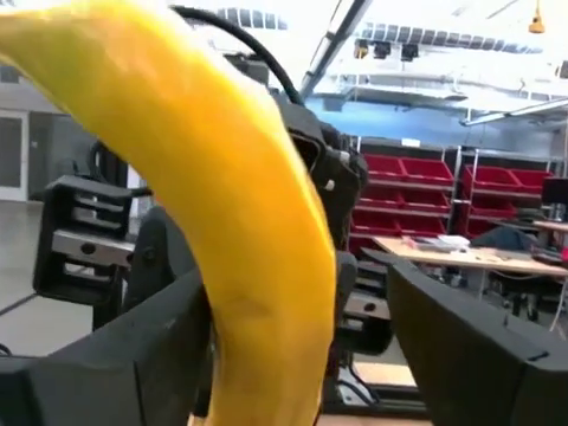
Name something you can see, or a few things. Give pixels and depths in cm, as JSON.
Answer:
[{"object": "banana", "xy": [249, 237], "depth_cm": 7.8}]

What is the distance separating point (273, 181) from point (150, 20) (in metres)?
0.037

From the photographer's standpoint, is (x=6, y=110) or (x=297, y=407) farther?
(x=6, y=110)

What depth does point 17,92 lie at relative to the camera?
15.201 feet

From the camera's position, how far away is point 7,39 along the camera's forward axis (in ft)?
0.223

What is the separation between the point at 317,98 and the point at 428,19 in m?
1.426

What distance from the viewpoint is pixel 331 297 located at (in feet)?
0.300

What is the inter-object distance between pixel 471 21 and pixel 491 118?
50.54 inches

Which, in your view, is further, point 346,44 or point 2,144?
point 2,144

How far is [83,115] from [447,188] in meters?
4.753

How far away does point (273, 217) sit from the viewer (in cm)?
7.9

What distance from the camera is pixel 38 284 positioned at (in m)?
0.168

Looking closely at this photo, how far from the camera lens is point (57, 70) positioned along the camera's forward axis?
69 millimetres

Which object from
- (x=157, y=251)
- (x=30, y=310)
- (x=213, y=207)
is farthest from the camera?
(x=30, y=310)

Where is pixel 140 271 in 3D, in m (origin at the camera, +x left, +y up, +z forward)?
(0.061, -0.025, 0.158)

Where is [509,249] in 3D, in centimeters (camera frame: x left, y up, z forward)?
(-173.9, -28.0, 304.8)

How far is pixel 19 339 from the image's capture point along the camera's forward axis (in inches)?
90.82

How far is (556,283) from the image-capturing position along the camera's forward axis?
2.914 metres
